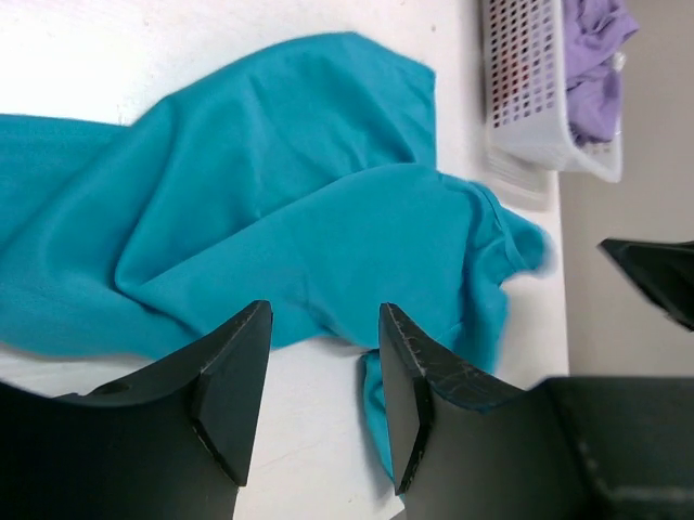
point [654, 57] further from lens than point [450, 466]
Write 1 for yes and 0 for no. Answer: 1
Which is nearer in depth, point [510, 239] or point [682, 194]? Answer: point [510, 239]
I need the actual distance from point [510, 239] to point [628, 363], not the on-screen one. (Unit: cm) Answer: 44.6
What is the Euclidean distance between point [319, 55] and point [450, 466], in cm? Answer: 30.3
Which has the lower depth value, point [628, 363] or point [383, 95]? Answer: point [383, 95]
